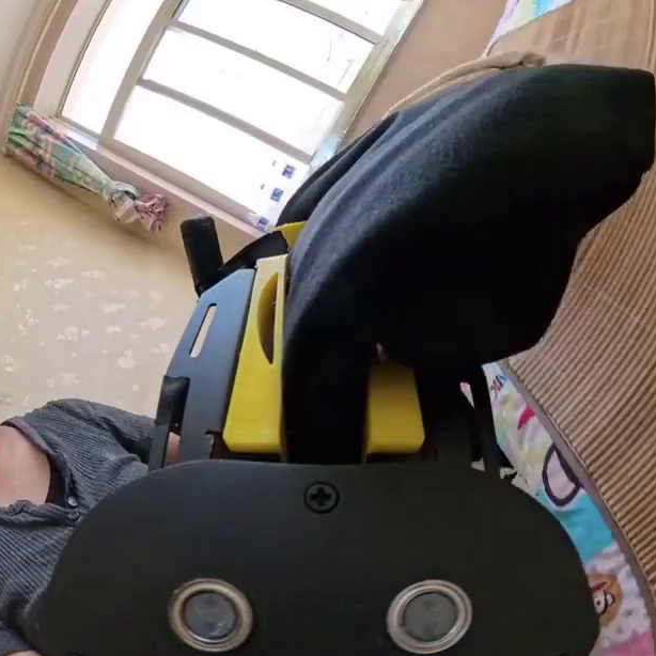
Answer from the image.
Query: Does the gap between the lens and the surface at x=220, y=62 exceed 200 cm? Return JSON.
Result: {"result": false}
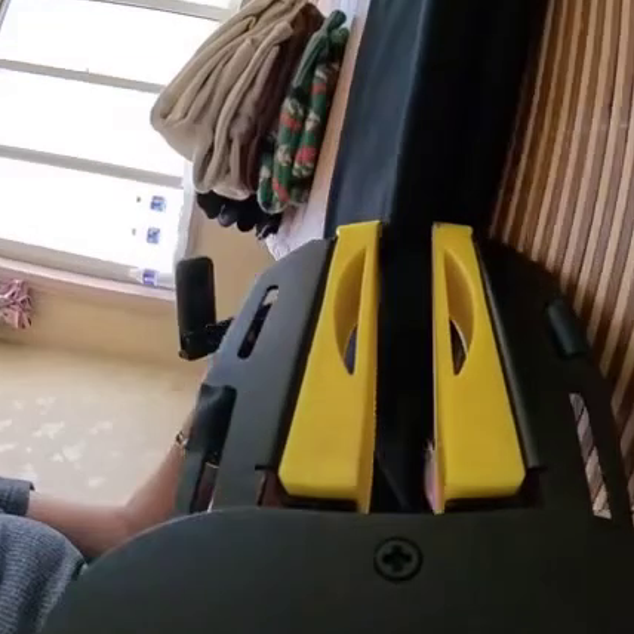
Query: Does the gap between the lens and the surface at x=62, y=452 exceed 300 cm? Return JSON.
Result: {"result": false}
